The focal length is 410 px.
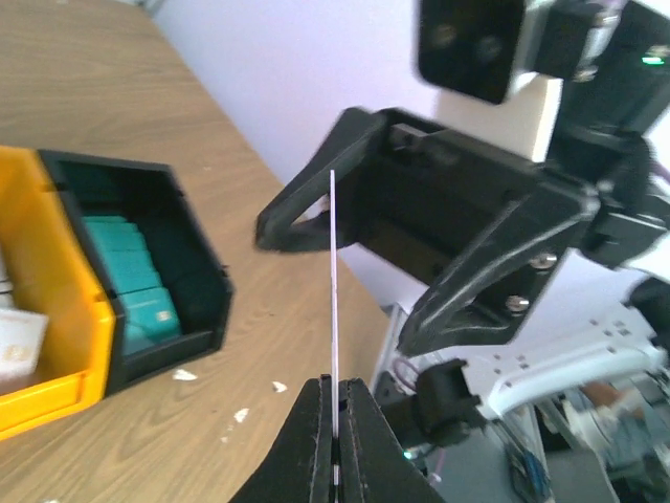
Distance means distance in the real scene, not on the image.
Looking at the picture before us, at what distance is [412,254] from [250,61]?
0.65m

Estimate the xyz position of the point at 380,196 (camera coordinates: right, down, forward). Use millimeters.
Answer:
(23, -29, 199)

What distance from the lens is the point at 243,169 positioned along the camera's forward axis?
26.02 inches

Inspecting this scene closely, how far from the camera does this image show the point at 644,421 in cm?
133.5

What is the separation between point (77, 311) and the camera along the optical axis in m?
0.27

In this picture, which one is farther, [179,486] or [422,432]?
[422,432]

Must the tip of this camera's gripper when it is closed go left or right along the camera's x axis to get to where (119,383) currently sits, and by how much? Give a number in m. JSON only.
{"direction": "left", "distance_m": 0.154}

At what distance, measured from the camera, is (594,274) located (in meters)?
0.70

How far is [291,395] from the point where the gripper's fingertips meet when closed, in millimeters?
400

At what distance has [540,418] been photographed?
1247 millimetres

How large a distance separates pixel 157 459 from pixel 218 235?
27.8 centimetres

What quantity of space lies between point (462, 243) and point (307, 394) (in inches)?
4.75

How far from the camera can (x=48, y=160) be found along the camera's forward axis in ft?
0.97

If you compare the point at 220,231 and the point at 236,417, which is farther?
the point at 220,231

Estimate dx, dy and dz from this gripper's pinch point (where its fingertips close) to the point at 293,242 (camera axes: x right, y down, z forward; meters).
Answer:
(-0.017, -0.040, 0.071)

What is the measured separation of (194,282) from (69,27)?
0.40 metres

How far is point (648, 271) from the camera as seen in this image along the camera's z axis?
29.9 cm

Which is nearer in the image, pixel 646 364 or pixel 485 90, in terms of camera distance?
pixel 485 90

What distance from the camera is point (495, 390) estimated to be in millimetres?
459

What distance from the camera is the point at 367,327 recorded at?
2.291 ft

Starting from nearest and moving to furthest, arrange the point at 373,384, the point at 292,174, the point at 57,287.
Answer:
1. the point at 57,287
2. the point at 373,384
3. the point at 292,174

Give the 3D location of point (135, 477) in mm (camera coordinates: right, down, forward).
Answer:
(-147, 164, 302)

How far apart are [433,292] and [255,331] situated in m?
0.39

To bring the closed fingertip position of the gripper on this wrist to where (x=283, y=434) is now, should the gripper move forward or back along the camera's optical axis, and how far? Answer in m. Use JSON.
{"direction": "back", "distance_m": 0.028}

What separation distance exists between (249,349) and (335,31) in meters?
0.52

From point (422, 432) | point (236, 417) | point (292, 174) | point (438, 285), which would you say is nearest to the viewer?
point (438, 285)

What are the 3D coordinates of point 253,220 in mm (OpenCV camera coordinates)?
(-117, -52, 604)
